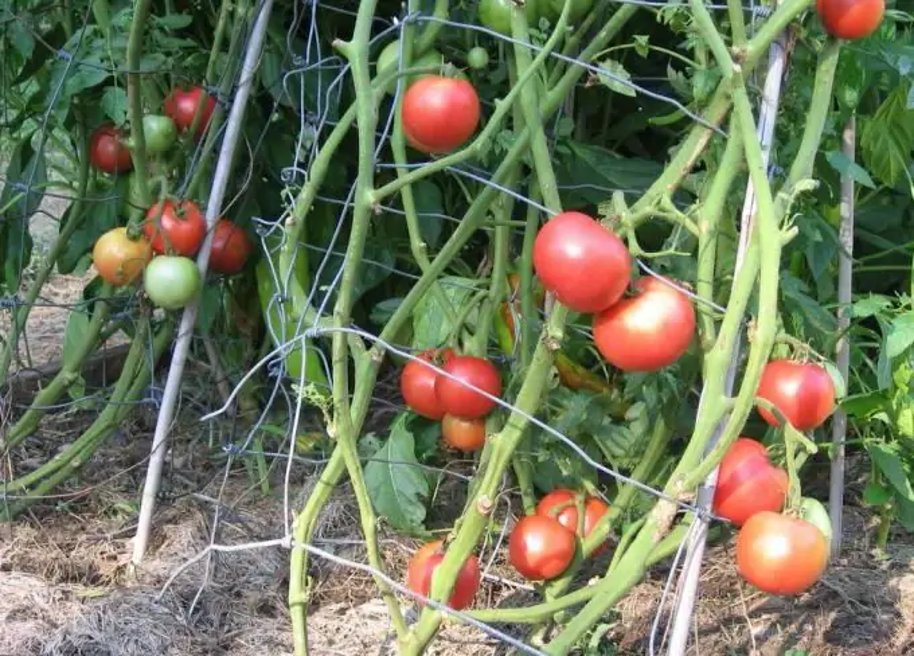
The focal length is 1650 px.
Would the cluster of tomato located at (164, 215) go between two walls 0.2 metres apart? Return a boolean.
True
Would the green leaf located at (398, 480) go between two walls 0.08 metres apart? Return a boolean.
True
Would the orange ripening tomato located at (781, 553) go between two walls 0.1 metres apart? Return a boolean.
True
